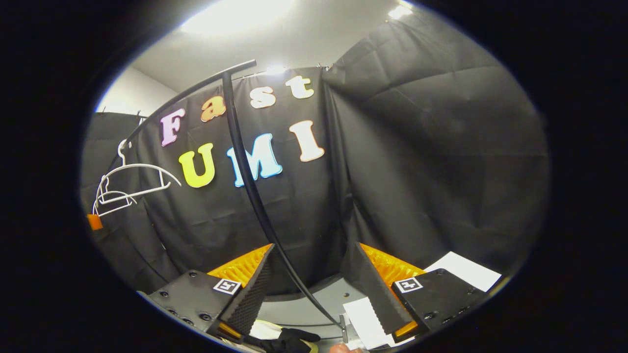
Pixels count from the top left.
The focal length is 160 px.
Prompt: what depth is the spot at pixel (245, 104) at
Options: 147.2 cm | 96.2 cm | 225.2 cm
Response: 96.2 cm

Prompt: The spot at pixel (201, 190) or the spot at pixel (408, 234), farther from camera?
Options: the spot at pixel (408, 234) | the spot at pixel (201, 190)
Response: the spot at pixel (201, 190)

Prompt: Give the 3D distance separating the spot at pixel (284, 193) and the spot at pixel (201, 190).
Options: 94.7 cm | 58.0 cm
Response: 58.0 cm

